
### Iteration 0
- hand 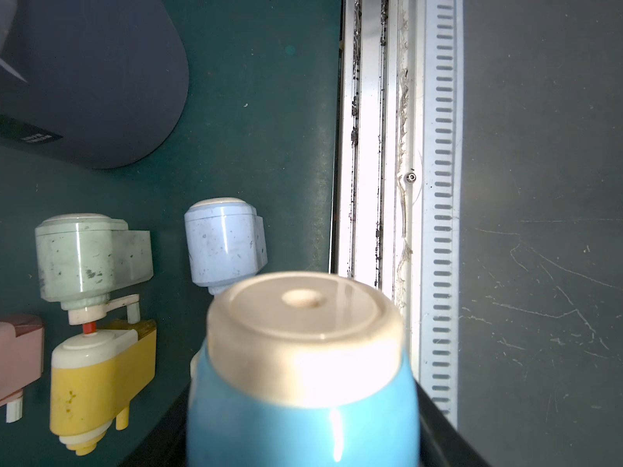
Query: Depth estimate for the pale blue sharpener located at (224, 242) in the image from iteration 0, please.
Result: 19.8 centimetres
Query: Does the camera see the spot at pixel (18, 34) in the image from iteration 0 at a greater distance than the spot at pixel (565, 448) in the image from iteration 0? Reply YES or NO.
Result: NO

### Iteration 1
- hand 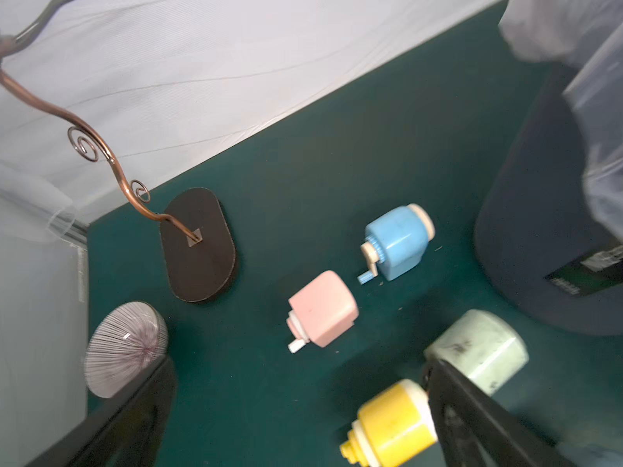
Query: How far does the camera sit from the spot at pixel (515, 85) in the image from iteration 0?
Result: 29.0 centimetres

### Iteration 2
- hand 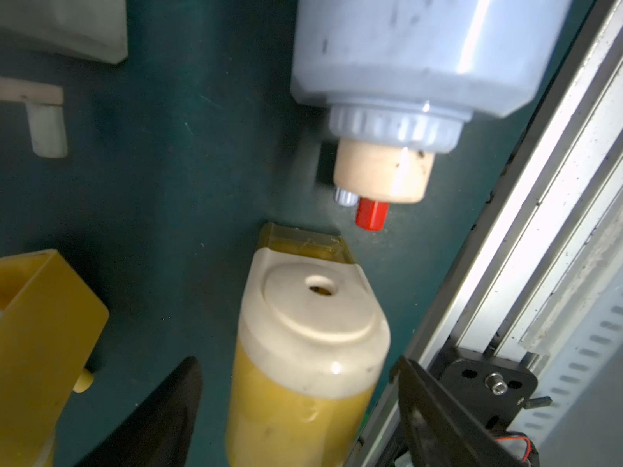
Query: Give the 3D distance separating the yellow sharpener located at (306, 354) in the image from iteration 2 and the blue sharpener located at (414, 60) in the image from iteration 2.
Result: 6.2 centimetres
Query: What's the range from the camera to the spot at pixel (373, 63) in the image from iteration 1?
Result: 55.6 centimetres
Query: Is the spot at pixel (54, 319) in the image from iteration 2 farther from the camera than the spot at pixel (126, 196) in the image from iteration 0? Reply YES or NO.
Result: NO
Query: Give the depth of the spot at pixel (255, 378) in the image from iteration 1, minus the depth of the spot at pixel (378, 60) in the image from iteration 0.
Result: 5.7 centimetres
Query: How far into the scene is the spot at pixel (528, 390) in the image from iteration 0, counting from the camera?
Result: 28.3 centimetres
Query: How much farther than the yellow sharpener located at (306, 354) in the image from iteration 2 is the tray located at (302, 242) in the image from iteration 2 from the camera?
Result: 5.5 centimetres
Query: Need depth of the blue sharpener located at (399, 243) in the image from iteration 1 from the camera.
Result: 30.8 centimetres
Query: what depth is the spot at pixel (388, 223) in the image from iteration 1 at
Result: 31.5 centimetres
